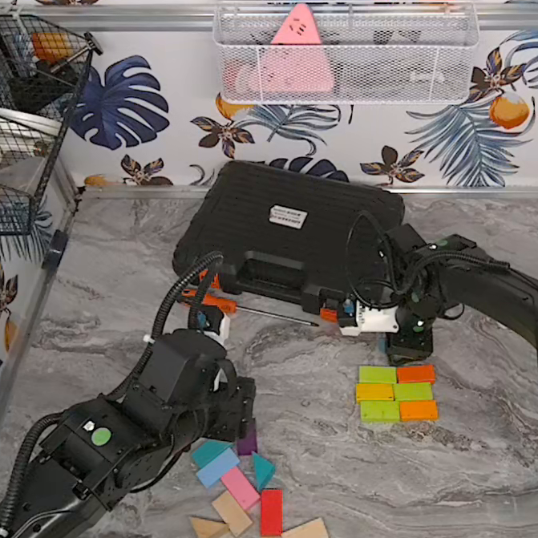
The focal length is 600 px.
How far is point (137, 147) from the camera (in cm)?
120.2
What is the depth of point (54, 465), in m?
0.49
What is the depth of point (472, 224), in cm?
118.1
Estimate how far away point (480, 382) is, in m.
0.97
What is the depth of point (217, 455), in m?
0.88
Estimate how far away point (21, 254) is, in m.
1.10
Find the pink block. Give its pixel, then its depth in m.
(240, 487), 0.857 m
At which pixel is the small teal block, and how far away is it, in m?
(264, 472), 0.861 m
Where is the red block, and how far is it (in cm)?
(272, 499), 84.8 cm
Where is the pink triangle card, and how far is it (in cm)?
(296, 52), 94.0 cm
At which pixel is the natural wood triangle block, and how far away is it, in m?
(206, 529), 0.811 m
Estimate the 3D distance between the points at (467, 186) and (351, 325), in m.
0.54
